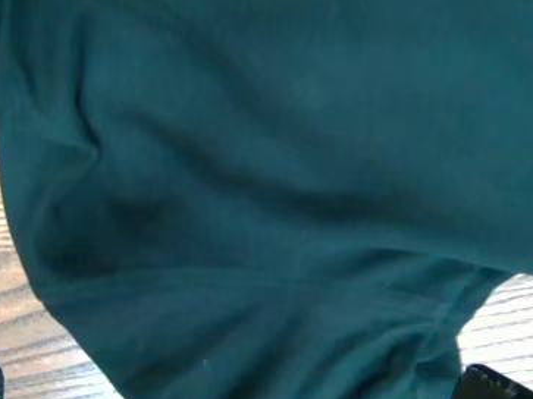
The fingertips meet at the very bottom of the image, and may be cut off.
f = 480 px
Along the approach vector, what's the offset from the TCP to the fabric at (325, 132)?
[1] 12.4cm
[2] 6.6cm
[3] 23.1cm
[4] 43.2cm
1

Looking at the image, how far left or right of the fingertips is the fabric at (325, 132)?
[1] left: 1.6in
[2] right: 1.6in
2

